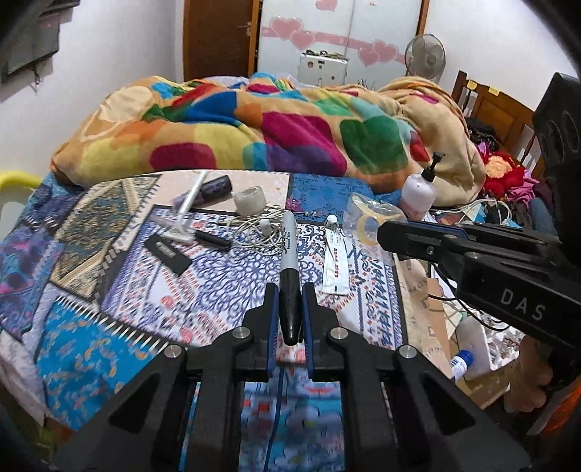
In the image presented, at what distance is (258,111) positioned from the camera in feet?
1.28

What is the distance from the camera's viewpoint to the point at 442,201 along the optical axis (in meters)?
0.47

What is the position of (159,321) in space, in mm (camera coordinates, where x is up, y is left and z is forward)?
(-83, 125, 175)

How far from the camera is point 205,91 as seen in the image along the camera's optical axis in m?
0.46

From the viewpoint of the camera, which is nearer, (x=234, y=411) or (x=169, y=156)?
(x=234, y=411)

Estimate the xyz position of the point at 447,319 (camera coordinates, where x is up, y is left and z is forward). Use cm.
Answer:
(-14.3, -26.3, 28.5)

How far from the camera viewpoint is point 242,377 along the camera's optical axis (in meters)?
0.07

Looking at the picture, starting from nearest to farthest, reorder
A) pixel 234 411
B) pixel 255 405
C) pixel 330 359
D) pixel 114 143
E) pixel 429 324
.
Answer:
pixel 234 411 → pixel 330 359 → pixel 255 405 → pixel 429 324 → pixel 114 143

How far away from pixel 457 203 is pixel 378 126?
1.056 feet

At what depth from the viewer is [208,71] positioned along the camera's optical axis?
1907 mm

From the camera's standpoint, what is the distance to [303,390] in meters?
0.15

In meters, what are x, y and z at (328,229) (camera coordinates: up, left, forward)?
(0.006, -0.047, 0.272)

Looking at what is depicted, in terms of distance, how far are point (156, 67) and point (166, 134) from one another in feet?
6.96

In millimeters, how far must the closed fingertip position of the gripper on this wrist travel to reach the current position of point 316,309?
39

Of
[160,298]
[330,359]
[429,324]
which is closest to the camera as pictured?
[330,359]

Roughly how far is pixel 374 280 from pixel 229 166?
0.31 metres

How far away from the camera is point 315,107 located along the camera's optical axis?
1.346ft

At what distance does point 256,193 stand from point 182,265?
0.390ft

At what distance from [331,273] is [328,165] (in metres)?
0.23

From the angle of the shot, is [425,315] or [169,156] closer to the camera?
[425,315]

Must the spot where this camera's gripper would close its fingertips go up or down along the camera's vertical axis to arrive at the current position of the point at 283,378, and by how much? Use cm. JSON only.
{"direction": "down", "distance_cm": 8.5}

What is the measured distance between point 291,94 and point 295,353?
0.54 meters

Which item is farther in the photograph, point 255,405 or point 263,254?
point 263,254

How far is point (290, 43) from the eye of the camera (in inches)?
53.76

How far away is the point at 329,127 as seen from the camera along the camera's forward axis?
40.0cm

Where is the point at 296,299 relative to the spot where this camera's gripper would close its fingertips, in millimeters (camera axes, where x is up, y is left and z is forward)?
(1, -3, -17)

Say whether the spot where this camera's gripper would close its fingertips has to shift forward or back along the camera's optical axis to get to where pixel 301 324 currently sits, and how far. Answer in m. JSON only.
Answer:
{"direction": "back", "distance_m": 0.026}
